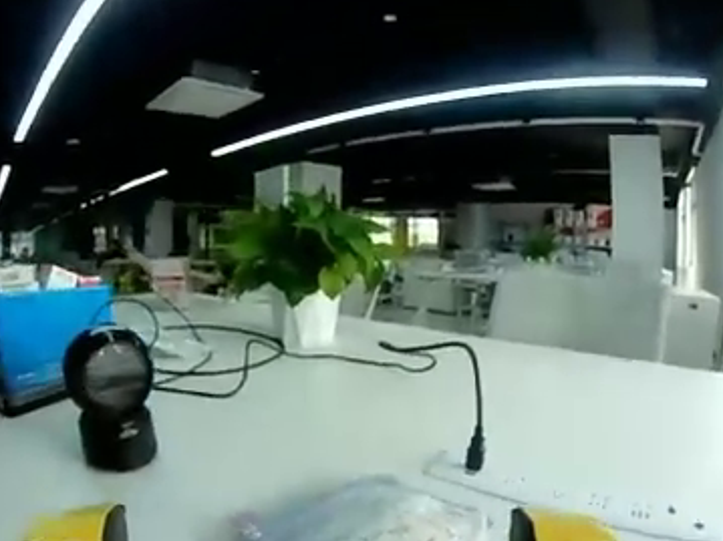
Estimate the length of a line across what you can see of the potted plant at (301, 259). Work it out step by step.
True size ≈ 25.2 cm
Opposite edges: (241, 211), (342, 292)
Size in pixels = √((342 - 241)² + (292 - 211)²) = 129 px
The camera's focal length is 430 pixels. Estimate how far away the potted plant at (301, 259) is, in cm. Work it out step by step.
Distance = focal length × true size / size in pixels = 430 × 25.2 / 129 = 84.0 cm
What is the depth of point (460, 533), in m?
0.268
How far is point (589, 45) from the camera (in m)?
2.469
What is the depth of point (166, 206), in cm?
553.4
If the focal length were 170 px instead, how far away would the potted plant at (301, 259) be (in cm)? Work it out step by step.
Distance = focal length × true size / size in pixels = 170 × 25.2 / 129 = 33.2 cm
